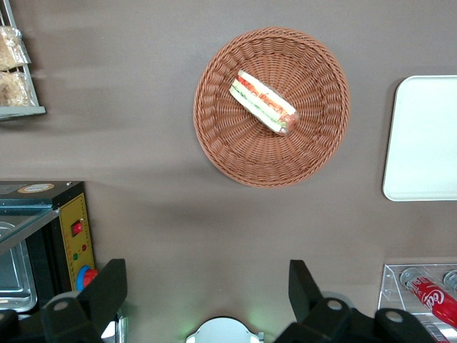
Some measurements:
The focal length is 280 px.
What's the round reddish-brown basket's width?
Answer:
29.1 cm
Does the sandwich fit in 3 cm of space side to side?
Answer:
No
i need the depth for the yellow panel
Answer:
53.7 cm
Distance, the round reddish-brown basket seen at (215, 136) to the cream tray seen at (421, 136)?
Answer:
43.8 cm
